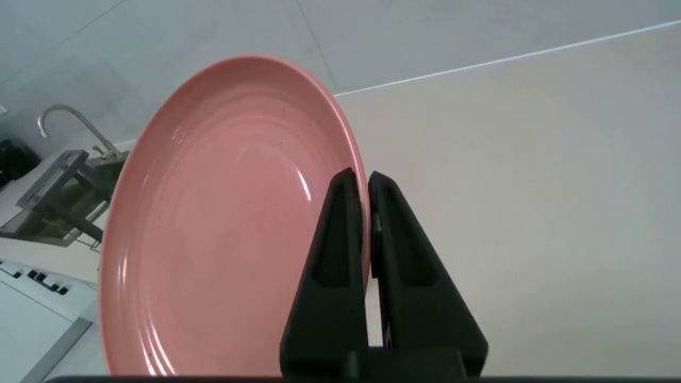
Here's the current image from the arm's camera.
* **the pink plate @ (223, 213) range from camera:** 16.9cm
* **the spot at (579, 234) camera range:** 33.8cm
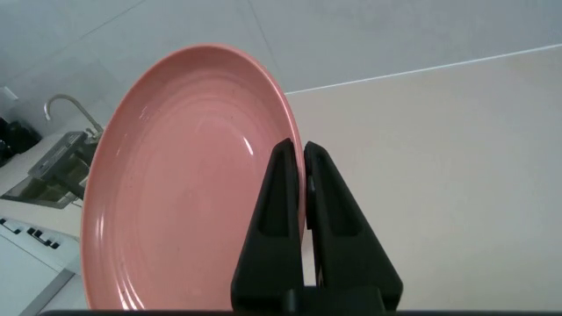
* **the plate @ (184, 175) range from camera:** 16.9cm
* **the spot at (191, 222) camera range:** 16.1cm
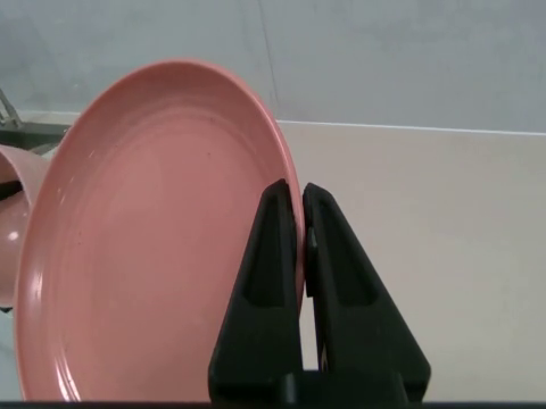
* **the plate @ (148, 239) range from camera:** 16.8cm
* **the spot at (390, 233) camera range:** 48.4cm
